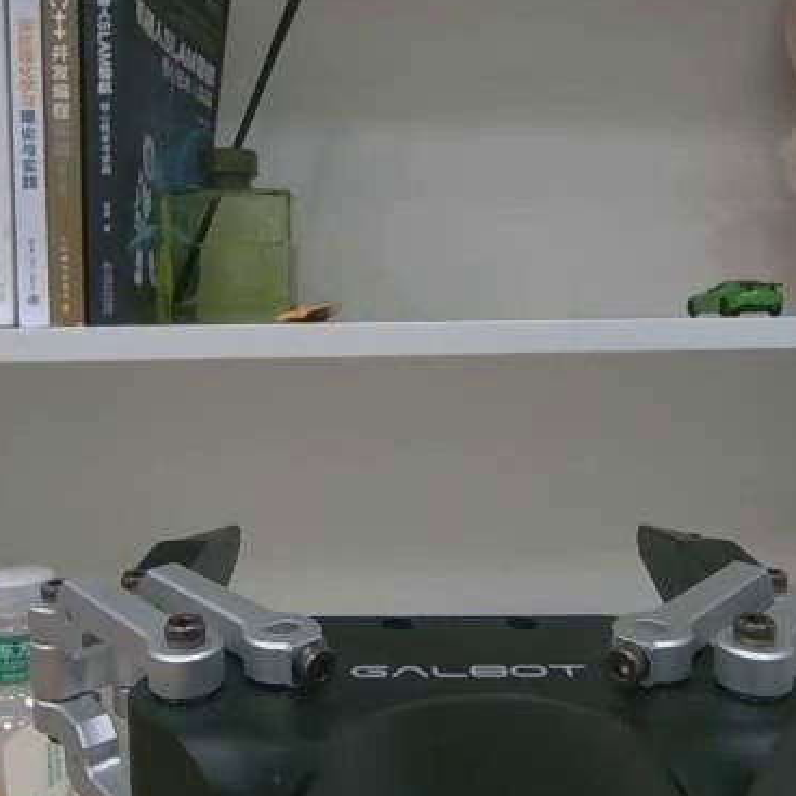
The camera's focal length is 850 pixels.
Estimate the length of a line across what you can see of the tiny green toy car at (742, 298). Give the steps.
Physical size ≈ 6.7 cm
Edge pixels: (691, 298), (784, 298)
Size in the image = 784 - 691 = 93 px
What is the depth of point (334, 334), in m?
0.458
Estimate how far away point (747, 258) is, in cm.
73.3
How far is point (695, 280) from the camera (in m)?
0.729
